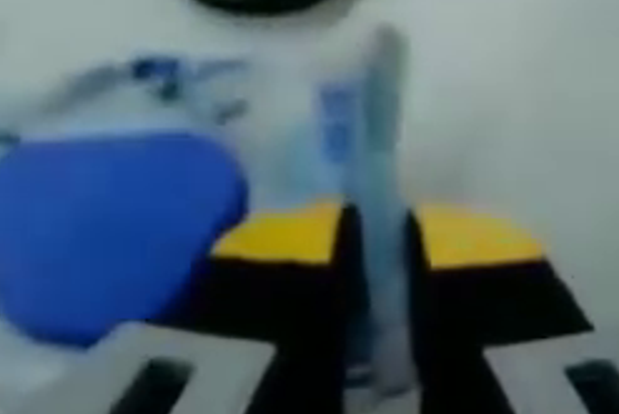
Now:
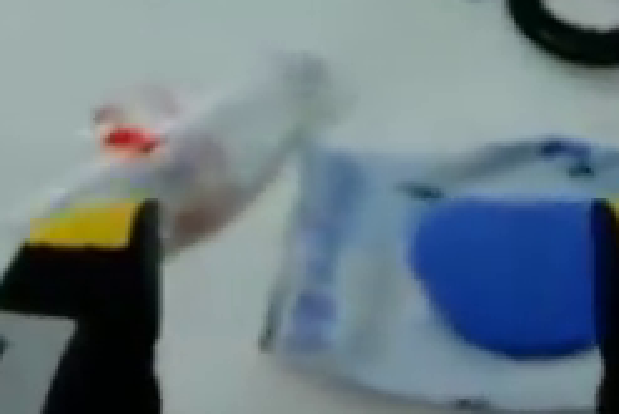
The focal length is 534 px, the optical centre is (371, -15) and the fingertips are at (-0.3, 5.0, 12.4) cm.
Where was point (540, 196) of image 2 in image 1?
[110, 132]
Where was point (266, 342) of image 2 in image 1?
out of view
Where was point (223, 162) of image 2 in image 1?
out of view
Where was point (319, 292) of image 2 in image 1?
out of view
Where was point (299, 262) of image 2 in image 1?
out of view
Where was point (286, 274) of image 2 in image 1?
out of view
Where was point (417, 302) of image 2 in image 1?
out of view
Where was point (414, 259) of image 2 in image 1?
out of view
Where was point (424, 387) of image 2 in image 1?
out of view
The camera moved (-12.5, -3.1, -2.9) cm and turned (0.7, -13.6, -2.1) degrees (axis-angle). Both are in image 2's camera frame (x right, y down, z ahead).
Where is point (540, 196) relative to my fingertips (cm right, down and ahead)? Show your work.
In image 1: (110, 132)
Lens distortion: too large to triangulate
Depth ≈ 22.0 cm
Right of the camera ≈ 7.6 cm
Down from the camera ≈ 9.6 cm
Offset = (right, down, depth) - fingertips = (7.6, 9.6, 22.0) - (-0.3, 5.0, 12.4) = (7.9, 4.6, 9.6) cm
Would the fingertips close on that exact spot? no
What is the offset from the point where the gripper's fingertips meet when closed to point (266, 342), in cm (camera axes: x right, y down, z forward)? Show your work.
In image 1: out of view, so can't triangulate
Depth ≈ 16.4 cm
Right of the camera ≈ -3.9 cm
Down from the camera ≈ 13.3 cm
Offset = (right, down, depth) - fingertips = (-3.9, 13.3, 16.4) - (-0.3, 5.0, 12.4) = (-3.6, 8.3, 4.0) cm
Would the fingertips close on that exact spot? no
